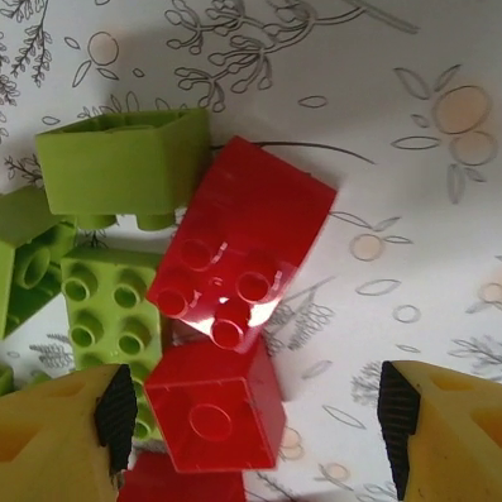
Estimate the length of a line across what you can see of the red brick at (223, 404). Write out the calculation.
Real span: about 3.8 cm
Opposite edges: (152, 410), (281, 401)
Span in the image = sqrt((281 - 152)^2 + (410 - 401)^2) = 129 px
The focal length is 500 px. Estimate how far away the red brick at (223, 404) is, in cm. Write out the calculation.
Distance from the camera = focal length * real span / span in the image = 500 * 3.8 / 129 = 14.7 cm
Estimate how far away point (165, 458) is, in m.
0.174
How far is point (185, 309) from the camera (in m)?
0.125
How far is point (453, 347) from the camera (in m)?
0.137
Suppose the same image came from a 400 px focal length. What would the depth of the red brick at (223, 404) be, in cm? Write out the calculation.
Distance from the camera = focal length * real span / span in the image = 400 * 3.8 / 129 = 11.8 cm
